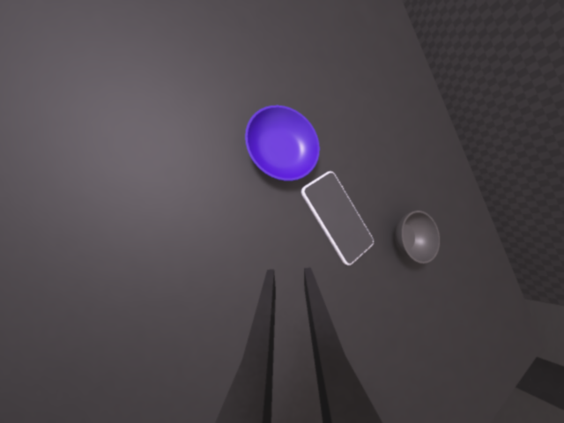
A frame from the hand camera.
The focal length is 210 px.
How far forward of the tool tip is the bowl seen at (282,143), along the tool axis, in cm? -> 28 centimeters.
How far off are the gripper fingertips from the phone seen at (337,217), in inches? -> 11 inches.
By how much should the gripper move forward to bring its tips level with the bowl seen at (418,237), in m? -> 0.28 meters.
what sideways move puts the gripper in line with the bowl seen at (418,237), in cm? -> 28 centimeters right.
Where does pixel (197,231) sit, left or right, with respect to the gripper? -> Left.
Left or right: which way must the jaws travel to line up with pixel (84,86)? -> Left.
